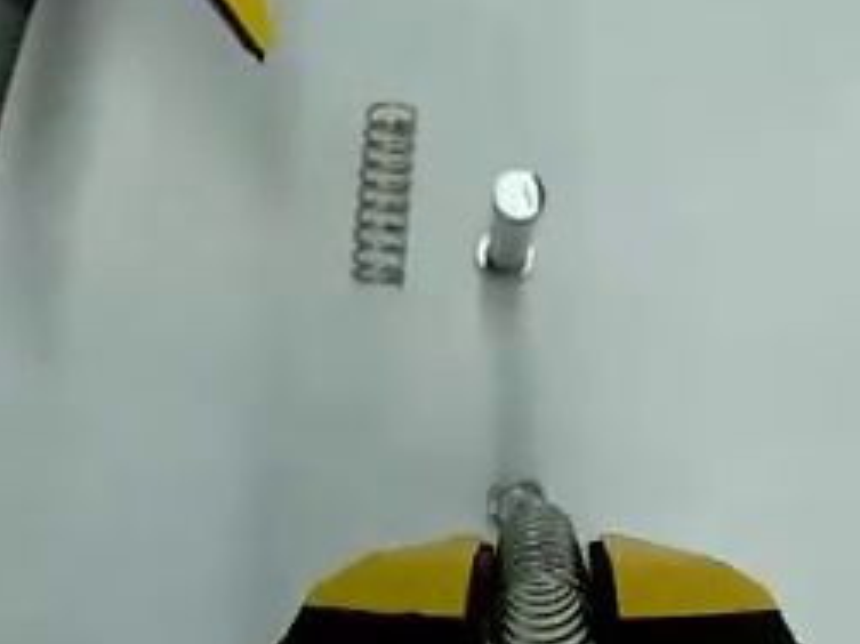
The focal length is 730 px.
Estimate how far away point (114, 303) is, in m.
0.201
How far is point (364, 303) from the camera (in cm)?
20.7
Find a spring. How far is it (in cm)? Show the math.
Pixel: (392, 121)
Endpoints: (377, 281), (391, 103)
Apparent size = sqrt((391 - 377)^2 + (281 - 103)^2) = 179 px
Physical size: about 5.5 cm
Depth = focal length * physical size / apparent size = 730 * 5.5 / 179 = 22.4 cm
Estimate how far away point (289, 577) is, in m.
0.182
